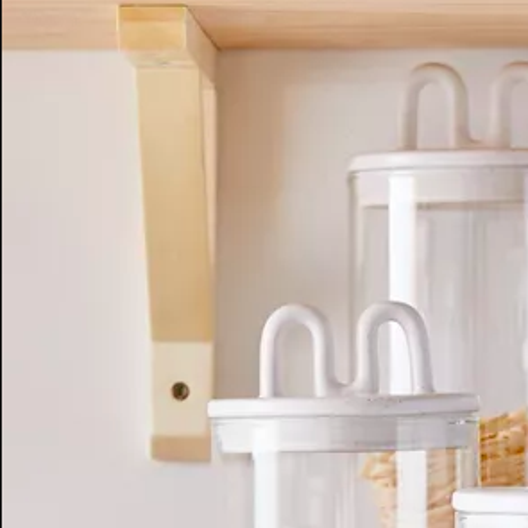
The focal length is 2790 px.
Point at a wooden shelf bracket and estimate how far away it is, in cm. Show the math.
Location: (176, 217)
Edge pixels: (169, 6), (187, 460)
Size in the image = sqrt((187 - 169)^2 + (460 - 6)^2) = 454 px
True size ≈ 18.3 cm
Depth = focal length * true size / size in the image = 2790 * 18.3 / 454 = 112.5 cm
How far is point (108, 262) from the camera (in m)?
1.173
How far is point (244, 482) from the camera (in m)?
1.060
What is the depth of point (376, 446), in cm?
103.8
